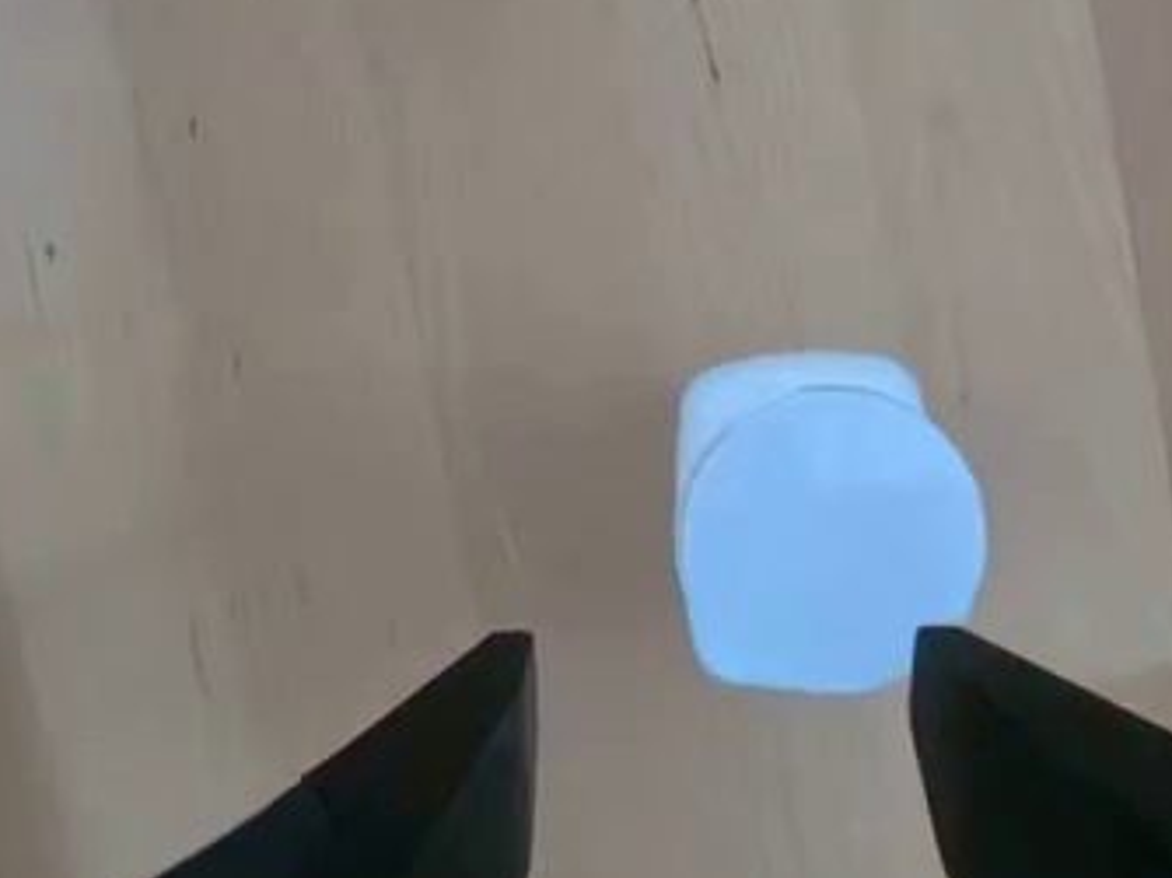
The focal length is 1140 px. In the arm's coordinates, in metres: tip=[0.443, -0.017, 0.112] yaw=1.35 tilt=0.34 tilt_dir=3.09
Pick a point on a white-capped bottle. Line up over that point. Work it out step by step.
White-capped bottle: at (823, 522)
Spot straight below the gripper: (736, 627)
Offset right in the image ~ 0.010 m
Offset up in the image ~ 0.014 m
Image right, in the arm's axes = (cos(yaw), sin(yaw)) = (cos(1.35), sin(1.35)) = (0.219, 0.976)
Image up, in the arm's axes = (-sin(yaw), cos(yaw)) = (-0.976, 0.219)
Move = offset right * image right + offset up * image up = 0.010 * (0.219, 0.976) + 0.014 * (-0.976, 0.219) = (-0.011, 0.013) m
New position = tip + move = (0.443, -0.017) + (-0.011, 0.013) = (0.432, -0.004) m
Length of the move = sqrt((-0.011)**2 + 0.013**2) = 0.017 m
Already lined up (within 0.02 m)? 0.017 < 0.02, so yes
